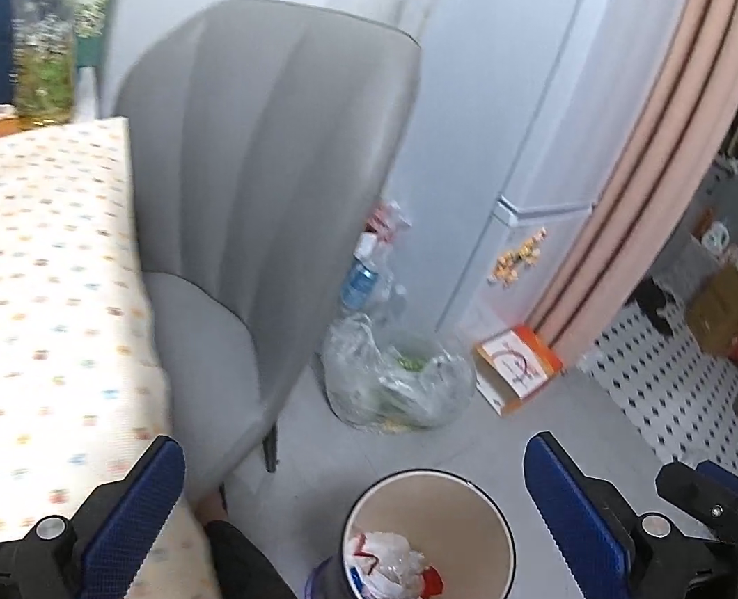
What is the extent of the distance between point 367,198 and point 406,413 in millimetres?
696

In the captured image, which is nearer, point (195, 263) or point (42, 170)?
point (42, 170)

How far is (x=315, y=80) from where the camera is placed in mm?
479

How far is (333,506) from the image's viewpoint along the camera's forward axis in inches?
35.04

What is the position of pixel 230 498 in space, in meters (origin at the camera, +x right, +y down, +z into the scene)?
(-0.303, 0.438, 0.838)

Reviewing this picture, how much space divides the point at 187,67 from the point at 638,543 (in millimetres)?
693

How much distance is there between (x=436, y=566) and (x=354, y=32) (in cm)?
83.1

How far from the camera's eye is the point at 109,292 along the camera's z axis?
240 millimetres

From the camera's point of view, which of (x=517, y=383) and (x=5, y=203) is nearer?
(x=5, y=203)

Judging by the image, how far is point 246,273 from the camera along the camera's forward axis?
609 mm

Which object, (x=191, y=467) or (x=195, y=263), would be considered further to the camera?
(x=195, y=263)

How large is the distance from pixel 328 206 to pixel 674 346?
217.4 cm

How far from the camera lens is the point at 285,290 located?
1.687ft

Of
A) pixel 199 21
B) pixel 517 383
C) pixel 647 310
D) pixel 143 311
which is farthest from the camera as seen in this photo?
pixel 647 310

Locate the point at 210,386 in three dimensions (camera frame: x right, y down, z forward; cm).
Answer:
(-21.4, 11.7, 54.4)

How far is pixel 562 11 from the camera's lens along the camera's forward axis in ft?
2.04

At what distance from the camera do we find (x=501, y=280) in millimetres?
1026

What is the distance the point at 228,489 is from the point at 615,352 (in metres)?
1.58

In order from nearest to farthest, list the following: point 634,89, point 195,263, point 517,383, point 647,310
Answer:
1. point 195,263
2. point 634,89
3. point 517,383
4. point 647,310

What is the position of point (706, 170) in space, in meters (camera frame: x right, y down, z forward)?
(0.906, -0.358, 0.845)

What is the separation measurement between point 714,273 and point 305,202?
9.093ft

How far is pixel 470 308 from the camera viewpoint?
3.459 feet

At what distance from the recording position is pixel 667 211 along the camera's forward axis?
0.93 metres
